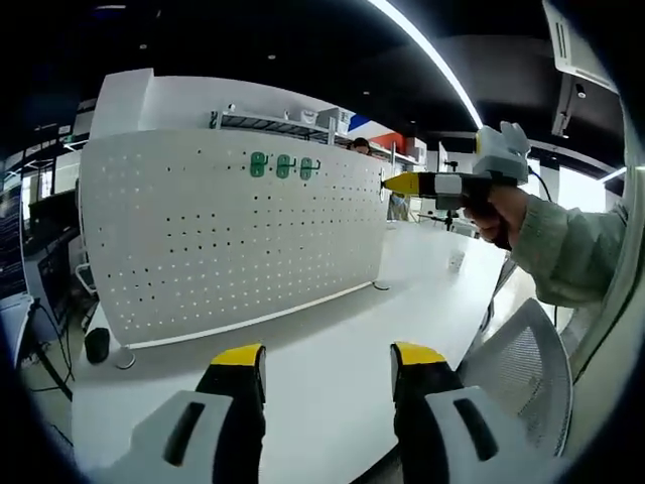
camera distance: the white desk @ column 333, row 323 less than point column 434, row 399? No.
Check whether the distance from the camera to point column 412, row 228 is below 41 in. No.
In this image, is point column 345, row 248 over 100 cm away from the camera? No.
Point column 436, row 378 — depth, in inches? 2.7 in.
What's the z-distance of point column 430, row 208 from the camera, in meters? 4.677 m.
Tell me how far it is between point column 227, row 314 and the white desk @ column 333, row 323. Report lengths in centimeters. 22.3 cm.
